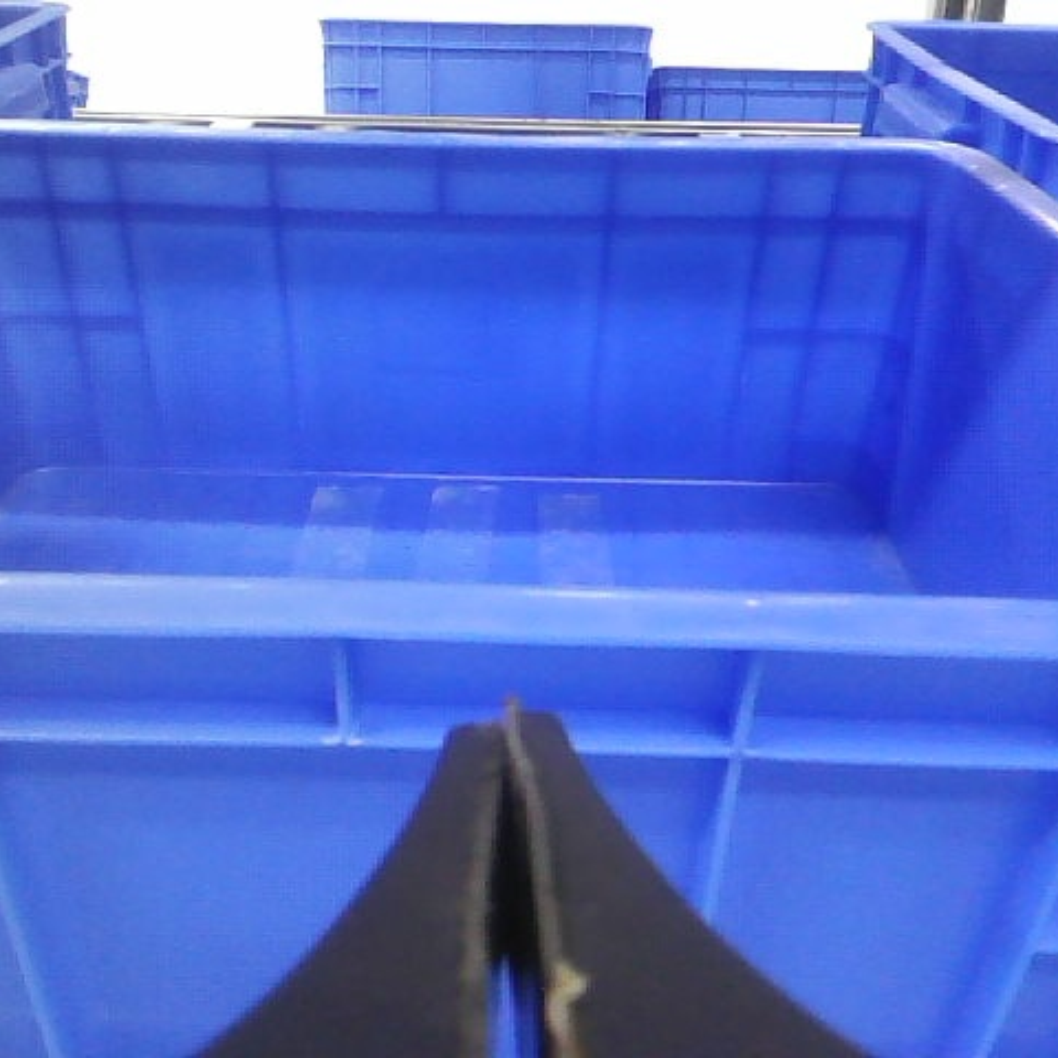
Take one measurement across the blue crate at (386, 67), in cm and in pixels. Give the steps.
Actual span ≈ 42.0 cm
Edge pixels: (324, 67), (648, 73)
Span in the image = sqrt((648 - 324)^2 + (73 - 67)^2) = 324 px
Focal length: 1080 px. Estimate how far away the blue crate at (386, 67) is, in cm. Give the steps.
Distance from the camera = focal length * actual span / span in the image = 1080 * 42.0 / 324 = 140.0 cm
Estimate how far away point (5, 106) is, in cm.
61.9
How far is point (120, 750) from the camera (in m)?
0.193
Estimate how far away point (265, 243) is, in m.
0.457
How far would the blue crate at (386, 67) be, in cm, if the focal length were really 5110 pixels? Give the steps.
Distance from the camera = focal length * actual span / span in the image = 5110 * 42.0 / 324 = 662.4 cm
